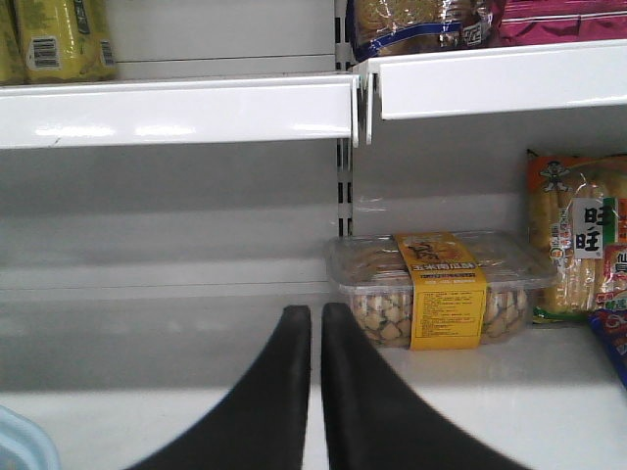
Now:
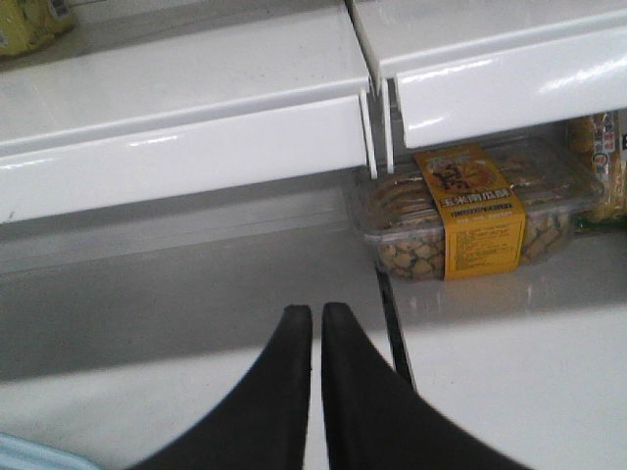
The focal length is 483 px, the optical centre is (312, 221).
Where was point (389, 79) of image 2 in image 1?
[374, 73]
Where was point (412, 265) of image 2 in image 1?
[381, 328]
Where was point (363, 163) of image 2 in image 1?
[348, 135]
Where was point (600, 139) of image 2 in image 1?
[556, 235]
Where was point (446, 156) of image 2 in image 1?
[421, 237]
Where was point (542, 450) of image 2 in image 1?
out of view
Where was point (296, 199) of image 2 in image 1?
[279, 264]
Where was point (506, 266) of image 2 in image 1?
[469, 340]
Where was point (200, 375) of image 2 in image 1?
[155, 406]
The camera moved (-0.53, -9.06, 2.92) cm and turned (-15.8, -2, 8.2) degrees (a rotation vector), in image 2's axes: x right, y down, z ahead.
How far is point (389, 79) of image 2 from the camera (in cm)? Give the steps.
In image 1: (374, 73)
Lens distortion: small
Without the rotation = (374, 73) rotated by (15.8, 2, -8.2) degrees = (366, -102)
Shift in y = -102 - 79 = -181 px
Pixels from centre = -102 - 221 = -323 px
Depth = (focal length × move down - pixels from centre × move ahead) / shift = (483 × (-9.06) - (-323) × 2.92) / (-181) = (-4375.98 - (-943.16)) / (-181) = -3432.82 / (-181) = 19.0 cm
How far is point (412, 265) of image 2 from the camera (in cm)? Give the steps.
In image 1: (381, 328)
Lens distortion: small
Without the rotation = (381, 328) rotated by (15.8, 2, -8.2) degrees = (402, 182)
Shift in y = 182 - 265 = -83 px
Pixels from centre = 182 - 221 = -39 px
Depth = (focal length × move down - pixels from centre × move ahead) / shift = (483 × (-9.06) - (-39) × 2.92) / (-83) = (-4375.98 - (-113.88)) / (-83) = -4262.1 / (-83) = 51.4 cm
